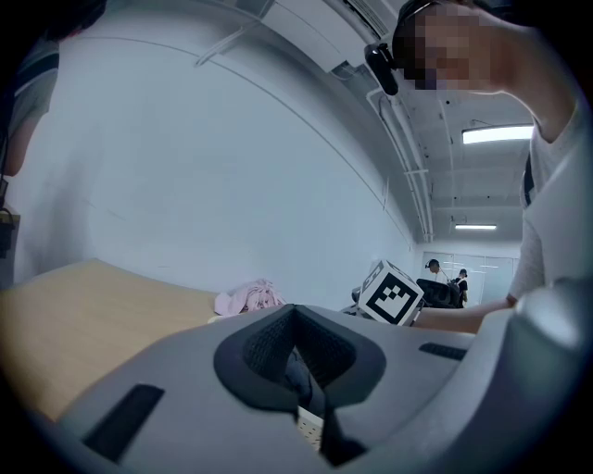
Operator: How far does the camera sit from the spot at (242, 245)?
Robot: 0.78 m
Operator: Estimate how far from the lens the spot at (335, 230) is.
Robot: 1.27 m
Operator: Report the depth value at the spot at (418, 234).
Robot: 3.95 m
Operator: The spot at (321, 118) is how far from the camera?
Robot: 1.14 m
Operator: Not the pixel distance, the real one: how far is the spot at (321, 118) from the spot at (242, 293)?
Robot: 1.61 m
Operator: Can you tell how far the spot at (242, 293) is from the camera?
Robot: 0.60 m
Operator: How much distance lies between the spot at (403, 245) and the spot at (418, 234), point to point?
Robot: 2.06 m
Operator: Find the distance between the spot at (422, 259) and the camera.
Robot: 3.86 m
